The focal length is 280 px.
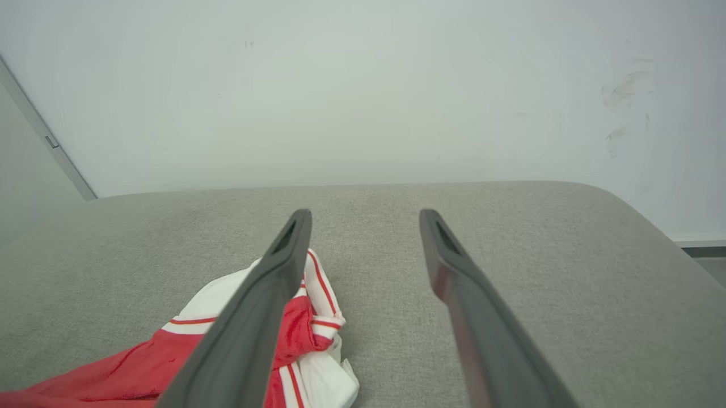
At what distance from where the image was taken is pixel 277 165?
0.68 meters

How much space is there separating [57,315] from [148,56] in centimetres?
53.5

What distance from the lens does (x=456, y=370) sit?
0.738 ft

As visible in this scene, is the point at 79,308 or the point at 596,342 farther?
the point at 79,308

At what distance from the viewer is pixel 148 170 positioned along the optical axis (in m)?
0.75

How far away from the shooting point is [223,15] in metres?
0.52

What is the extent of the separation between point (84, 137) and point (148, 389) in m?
0.83

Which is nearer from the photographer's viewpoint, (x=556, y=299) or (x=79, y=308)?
(x=556, y=299)

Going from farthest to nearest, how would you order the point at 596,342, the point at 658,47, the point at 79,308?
the point at 658,47
the point at 79,308
the point at 596,342

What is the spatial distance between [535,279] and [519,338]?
0.27 metres

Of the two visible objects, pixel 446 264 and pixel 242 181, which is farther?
pixel 242 181

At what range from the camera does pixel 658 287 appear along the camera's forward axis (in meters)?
0.27

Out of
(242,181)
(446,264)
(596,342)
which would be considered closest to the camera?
(446,264)

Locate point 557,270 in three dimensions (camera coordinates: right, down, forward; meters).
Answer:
(0.213, 0.076, 0.296)

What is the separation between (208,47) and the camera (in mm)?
557

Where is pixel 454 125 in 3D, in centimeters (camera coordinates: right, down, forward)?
(19.4, -15.9, 58.1)

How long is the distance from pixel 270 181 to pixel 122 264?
37.7 cm

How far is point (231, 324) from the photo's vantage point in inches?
2.46

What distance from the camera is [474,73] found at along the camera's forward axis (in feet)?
1.73

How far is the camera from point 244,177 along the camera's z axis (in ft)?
2.35

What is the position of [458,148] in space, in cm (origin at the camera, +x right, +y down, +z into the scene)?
(21.1, -11.5, 60.6)

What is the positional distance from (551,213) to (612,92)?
0.34 meters

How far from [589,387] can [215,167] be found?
78.7 cm
